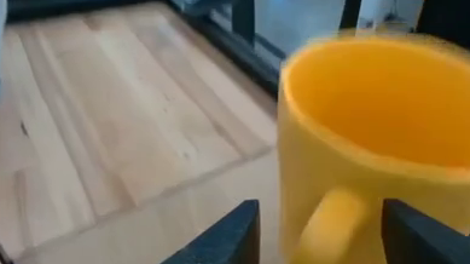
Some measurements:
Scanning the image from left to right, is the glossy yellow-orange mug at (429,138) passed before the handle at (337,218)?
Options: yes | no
no
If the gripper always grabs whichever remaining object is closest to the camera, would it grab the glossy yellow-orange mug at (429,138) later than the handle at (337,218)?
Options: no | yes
yes
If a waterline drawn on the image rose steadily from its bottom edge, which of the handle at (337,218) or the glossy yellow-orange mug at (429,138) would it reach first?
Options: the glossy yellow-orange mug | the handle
the handle
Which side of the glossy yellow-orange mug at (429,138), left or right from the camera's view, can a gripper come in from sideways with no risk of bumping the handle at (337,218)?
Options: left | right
right
